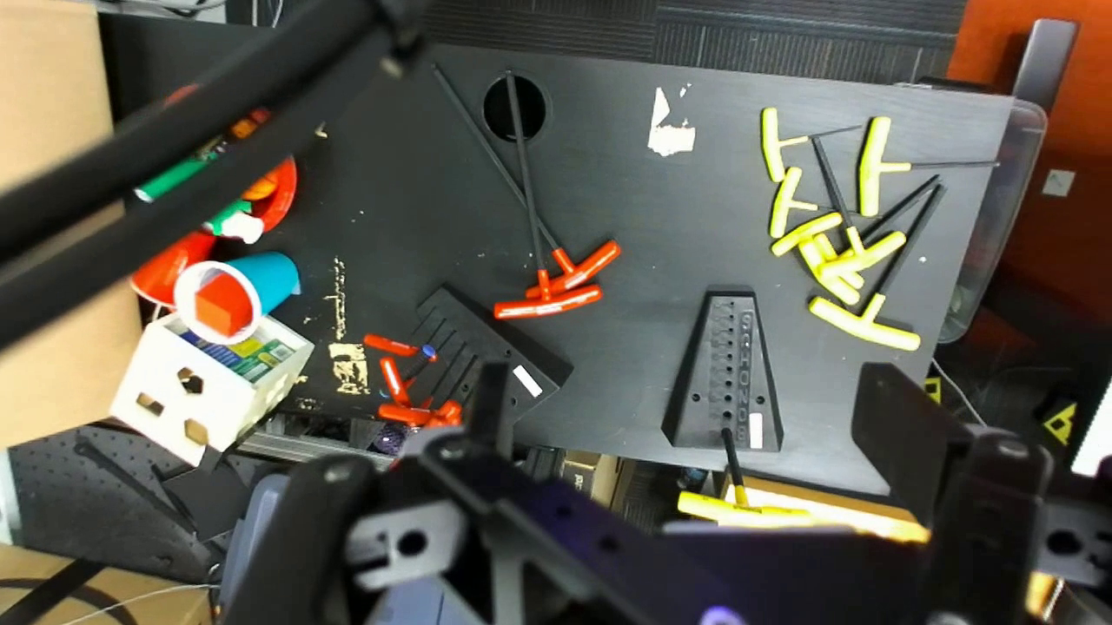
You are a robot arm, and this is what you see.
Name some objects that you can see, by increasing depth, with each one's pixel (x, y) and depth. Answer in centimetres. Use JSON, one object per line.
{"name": "yellow T-handle hex key", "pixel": [871, 165], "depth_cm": 69.7}
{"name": "yellow T-handle hex key", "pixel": [772, 146], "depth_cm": 70.3}
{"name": "yellow T-handle hex key", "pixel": [784, 201], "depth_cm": 72.5}
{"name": "white shape sorter box", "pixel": [188, 395], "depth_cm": 73.5}
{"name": "red bowl", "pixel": [272, 209], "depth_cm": 74.4}
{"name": "yellow T-handle hex key", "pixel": [864, 326], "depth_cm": 75.2}
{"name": "red cup", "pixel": [155, 281], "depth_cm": 76.0}
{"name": "cardboard box", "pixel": [66, 374], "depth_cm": 76.0}
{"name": "blue cup", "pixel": [274, 277], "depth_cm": 78.9}
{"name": "clear plastic bin", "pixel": [1022, 141], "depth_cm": 116.1}

